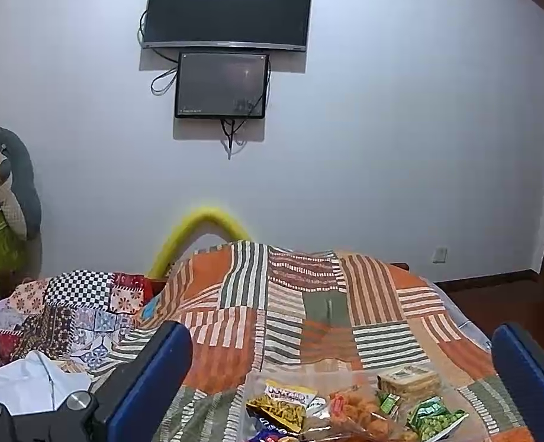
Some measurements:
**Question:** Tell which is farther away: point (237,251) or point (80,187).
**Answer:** point (80,187)

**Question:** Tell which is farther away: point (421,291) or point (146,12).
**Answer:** point (146,12)

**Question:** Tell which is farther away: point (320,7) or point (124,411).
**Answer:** point (320,7)

